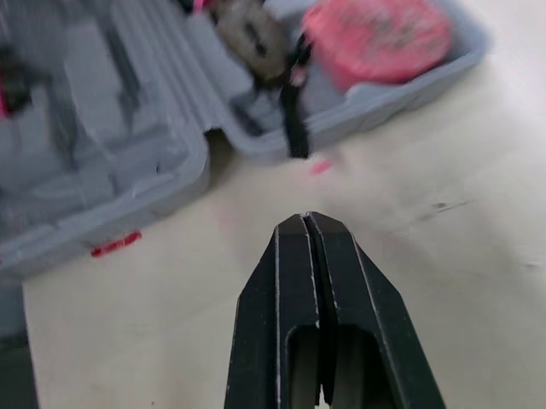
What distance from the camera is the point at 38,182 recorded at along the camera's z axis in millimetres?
133

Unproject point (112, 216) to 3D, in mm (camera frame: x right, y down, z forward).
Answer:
(-52, 4, 110)

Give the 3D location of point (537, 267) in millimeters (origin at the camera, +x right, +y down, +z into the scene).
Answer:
(98, 24, 119)

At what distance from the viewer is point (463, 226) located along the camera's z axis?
4.99 inches

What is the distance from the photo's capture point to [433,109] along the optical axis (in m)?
0.148

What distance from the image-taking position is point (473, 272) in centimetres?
12.0

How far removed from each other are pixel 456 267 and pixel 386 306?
0.076 m

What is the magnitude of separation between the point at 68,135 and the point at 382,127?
134 mm

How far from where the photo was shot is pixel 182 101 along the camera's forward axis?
0.134 meters

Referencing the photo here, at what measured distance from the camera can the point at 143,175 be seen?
13.8 centimetres

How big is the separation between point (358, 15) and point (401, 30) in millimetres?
20

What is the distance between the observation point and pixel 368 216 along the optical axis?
12.9cm

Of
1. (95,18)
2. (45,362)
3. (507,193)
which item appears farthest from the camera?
(95,18)

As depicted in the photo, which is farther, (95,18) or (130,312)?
(95,18)

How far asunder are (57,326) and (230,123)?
0.311ft

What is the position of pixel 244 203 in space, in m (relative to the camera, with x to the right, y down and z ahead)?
(-0.010, 0.000, 0.132)

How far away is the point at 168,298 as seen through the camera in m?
0.119

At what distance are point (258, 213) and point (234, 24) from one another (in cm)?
9.0

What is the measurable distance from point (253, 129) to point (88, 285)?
0.087 metres

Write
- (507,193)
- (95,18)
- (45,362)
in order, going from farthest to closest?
(95,18)
(507,193)
(45,362)

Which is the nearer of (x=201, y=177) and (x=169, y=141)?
(x=201, y=177)

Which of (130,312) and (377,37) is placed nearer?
(130,312)

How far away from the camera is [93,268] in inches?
4.87
